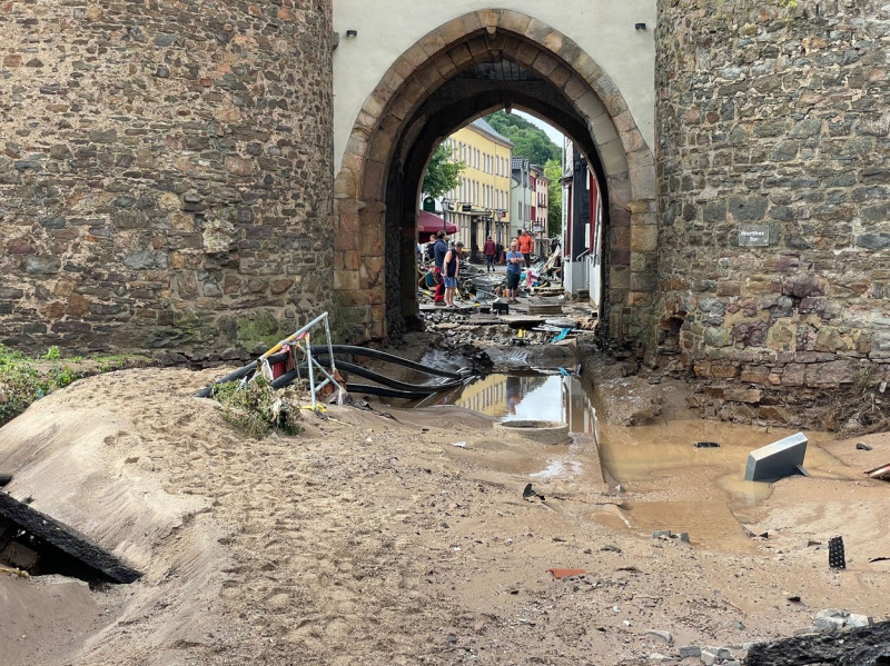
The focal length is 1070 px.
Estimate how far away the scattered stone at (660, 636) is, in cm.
397.3
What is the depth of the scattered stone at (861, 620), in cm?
414.1
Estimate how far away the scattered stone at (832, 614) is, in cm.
426.6
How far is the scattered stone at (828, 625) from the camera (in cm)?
410.2
